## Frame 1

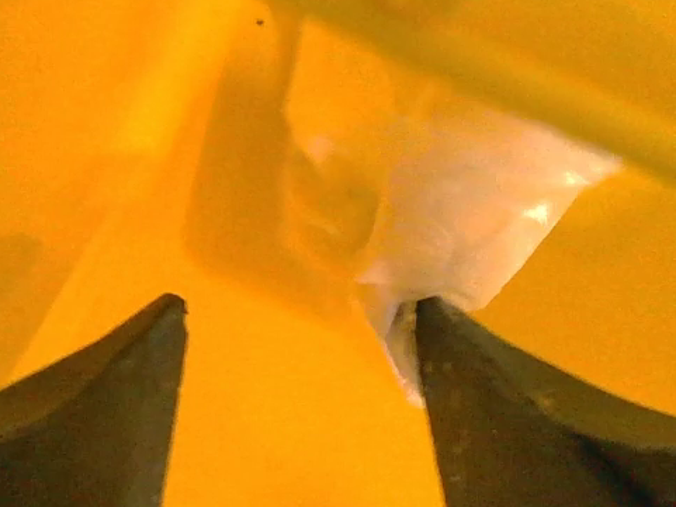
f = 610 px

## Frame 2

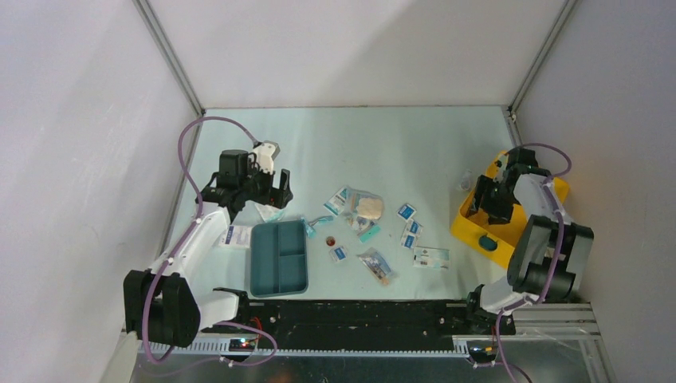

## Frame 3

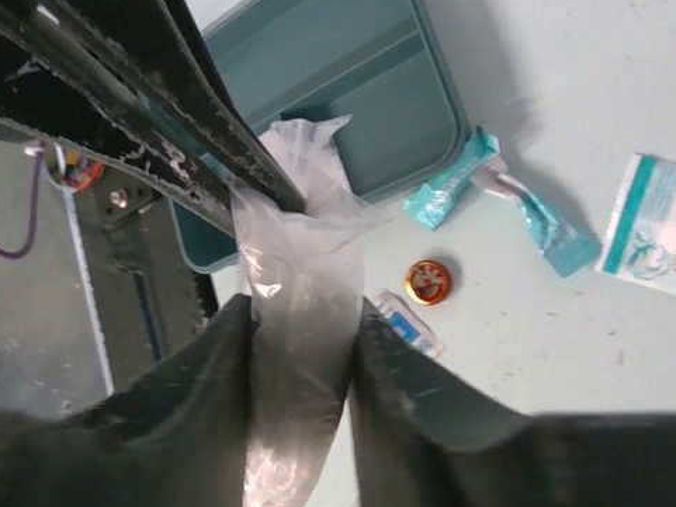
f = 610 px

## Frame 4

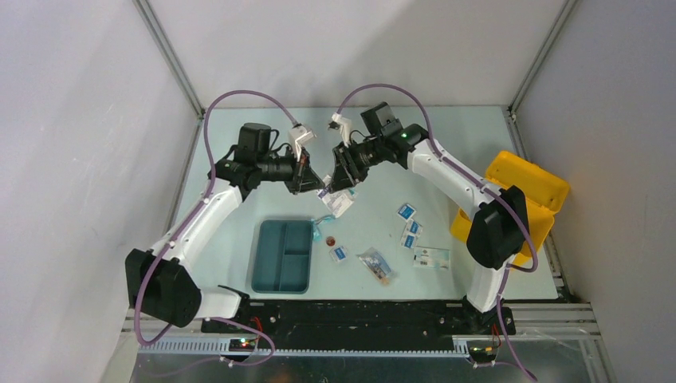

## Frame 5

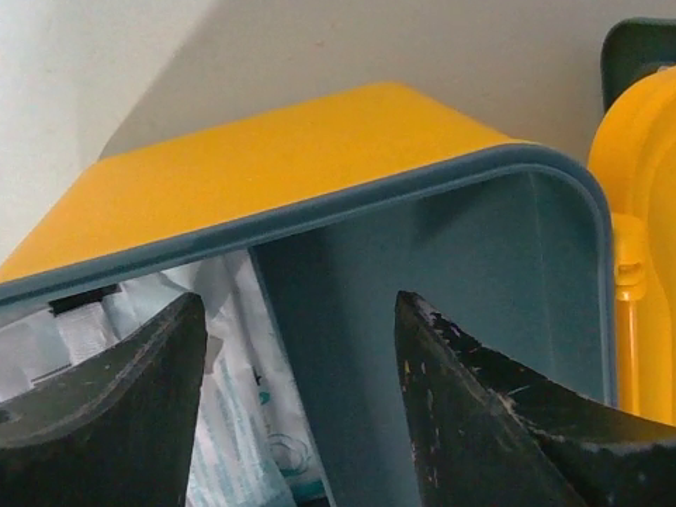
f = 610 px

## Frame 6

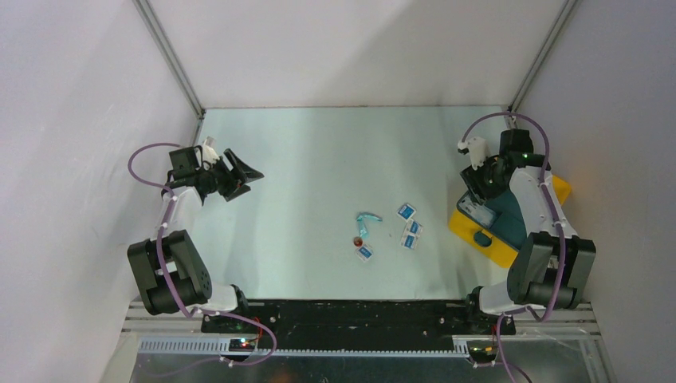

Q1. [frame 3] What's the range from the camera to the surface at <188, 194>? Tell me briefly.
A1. The depth is 12.1 cm.

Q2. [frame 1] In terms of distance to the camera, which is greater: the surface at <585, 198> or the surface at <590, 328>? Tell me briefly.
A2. I'd go with the surface at <590, 328>.

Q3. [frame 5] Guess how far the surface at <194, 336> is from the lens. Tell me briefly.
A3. Estimated at 12.7 cm.

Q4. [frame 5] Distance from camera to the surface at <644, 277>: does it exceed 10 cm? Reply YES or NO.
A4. YES

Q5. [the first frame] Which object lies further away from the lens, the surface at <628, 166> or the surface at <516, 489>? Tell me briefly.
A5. The surface at <628, 166> is more distant.

